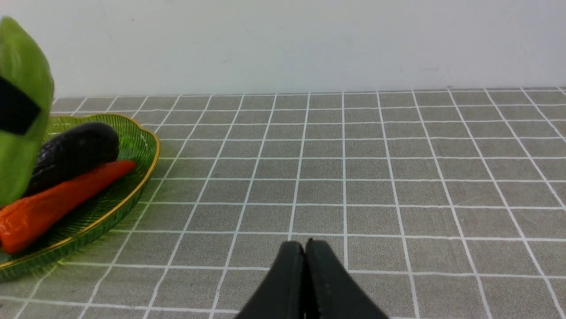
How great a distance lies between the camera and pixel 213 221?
1.194ft

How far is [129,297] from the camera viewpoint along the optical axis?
0.990 ft

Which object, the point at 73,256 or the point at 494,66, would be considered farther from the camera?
the point at 494,66

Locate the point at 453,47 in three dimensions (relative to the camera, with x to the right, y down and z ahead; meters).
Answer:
(0.208, -0.153, 0.518)

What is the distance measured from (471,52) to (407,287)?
361 mm

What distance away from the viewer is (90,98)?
611mm

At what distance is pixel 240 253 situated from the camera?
0.328m

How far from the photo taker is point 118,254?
341 millimetres

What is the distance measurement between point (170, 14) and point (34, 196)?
0.292 meters

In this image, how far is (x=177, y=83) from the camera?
1.932 feet

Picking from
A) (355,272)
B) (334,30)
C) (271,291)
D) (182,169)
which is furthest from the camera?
(334,30)

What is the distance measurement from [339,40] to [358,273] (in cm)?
33.2

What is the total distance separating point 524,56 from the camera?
1.696ft

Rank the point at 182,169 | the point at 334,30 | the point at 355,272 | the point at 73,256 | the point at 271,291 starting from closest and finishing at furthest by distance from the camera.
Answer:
the point at 271,291 → the point at 355,272 → the point at 73,256 → the point at 182,169 → the point at 334,30

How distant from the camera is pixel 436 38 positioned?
51.3cm

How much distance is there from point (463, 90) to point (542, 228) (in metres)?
0.265

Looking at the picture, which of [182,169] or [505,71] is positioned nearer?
[182,169]

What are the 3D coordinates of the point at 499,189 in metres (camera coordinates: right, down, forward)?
(0.192, 0.021, 0.371)

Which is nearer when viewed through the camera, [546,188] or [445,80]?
[546,188]

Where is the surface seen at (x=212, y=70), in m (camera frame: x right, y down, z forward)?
(-0.112, -0.136, 0.570)

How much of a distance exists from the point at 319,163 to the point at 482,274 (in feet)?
0.622

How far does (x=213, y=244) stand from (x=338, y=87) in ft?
1.043

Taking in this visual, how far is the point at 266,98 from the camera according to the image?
569mm
